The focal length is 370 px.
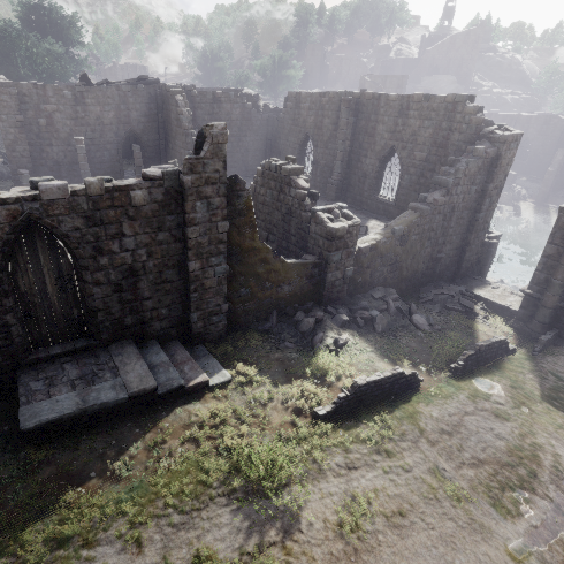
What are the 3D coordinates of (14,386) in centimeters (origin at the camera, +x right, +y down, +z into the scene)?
(-751, 292, 973)

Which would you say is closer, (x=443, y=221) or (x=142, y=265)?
(x=142, y=265)

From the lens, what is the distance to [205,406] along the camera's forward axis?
10002 mm

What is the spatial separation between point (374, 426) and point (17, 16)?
52.7 m

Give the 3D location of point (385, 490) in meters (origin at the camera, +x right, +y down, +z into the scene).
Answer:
(2.25, 4.64, 8.25)

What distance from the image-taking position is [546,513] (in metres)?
8.34

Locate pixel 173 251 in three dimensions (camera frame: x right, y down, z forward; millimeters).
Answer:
(-3265, -902, 10770)

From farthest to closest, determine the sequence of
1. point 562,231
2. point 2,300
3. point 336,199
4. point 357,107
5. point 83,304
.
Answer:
point 336,199
point 357,107
point 562,231
point 83,304
point 2,300

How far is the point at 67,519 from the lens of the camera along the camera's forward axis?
6793 millimetres

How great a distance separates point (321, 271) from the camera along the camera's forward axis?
47.9 feet

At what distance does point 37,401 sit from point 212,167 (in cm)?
756

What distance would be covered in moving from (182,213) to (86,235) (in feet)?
8.60

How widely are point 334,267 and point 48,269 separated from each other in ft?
31.8

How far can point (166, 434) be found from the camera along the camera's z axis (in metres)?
9.02

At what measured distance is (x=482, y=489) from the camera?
8.67 m

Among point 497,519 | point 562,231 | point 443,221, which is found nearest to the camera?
point 497,519

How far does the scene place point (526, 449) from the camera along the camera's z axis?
10040mm

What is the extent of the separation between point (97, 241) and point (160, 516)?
6663mm

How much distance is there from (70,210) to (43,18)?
1873 inches

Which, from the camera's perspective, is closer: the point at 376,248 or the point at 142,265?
the point at 142,265

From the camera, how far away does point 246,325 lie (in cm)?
1365

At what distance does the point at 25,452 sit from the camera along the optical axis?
8080mm

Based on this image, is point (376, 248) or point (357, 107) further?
point (357, 107)
